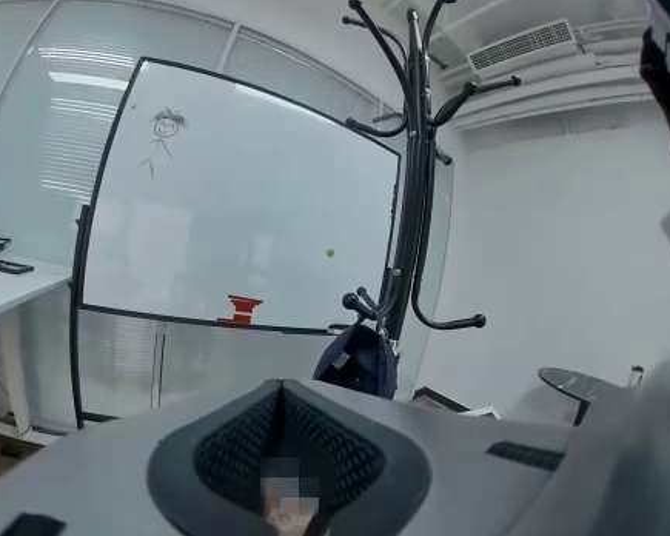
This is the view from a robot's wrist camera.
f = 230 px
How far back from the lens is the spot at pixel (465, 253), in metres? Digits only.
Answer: 2.079
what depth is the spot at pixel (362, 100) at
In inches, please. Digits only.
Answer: 54.5
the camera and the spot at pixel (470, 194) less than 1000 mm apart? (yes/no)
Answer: No.
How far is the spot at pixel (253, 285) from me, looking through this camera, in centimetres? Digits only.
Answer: 75.1
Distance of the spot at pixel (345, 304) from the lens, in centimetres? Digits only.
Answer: 29.6
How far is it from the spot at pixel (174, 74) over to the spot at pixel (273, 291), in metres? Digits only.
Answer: 0.844
